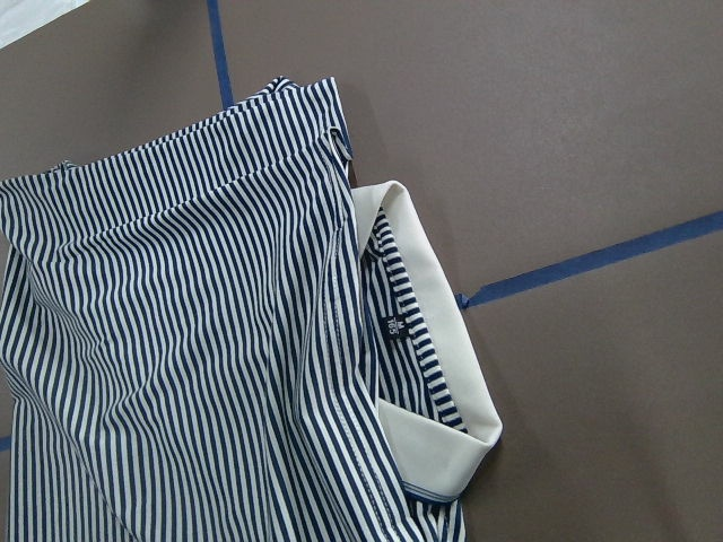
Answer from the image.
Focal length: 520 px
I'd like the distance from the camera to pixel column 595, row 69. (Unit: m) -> 0.326
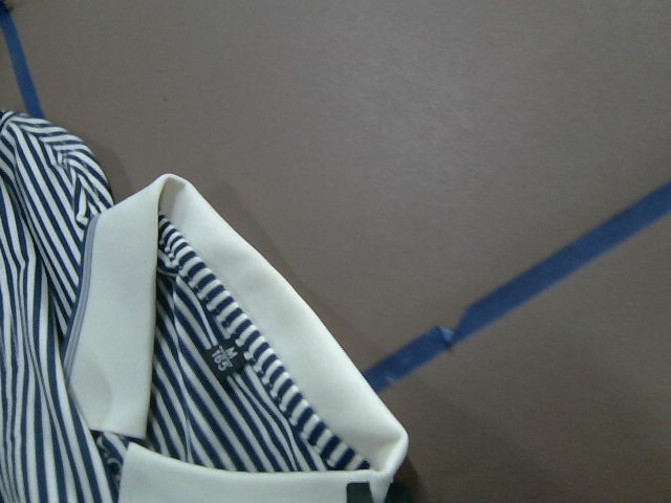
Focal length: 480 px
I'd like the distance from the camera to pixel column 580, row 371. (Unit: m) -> 0.168
